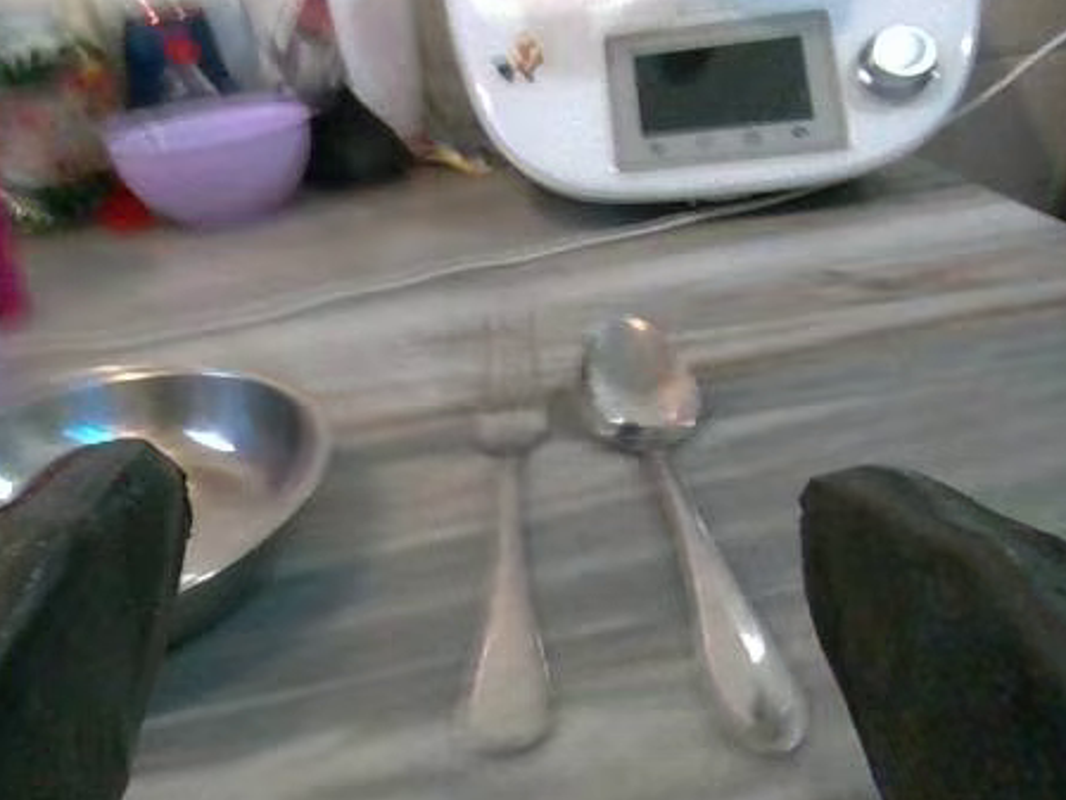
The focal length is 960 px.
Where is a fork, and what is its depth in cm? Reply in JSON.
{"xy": [506, 589], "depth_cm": 26.3}
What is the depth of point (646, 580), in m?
0.259
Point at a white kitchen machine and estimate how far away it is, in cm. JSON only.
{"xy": [715, 17], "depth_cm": 53.2}
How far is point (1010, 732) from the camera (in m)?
0.069
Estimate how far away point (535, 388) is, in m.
0.365
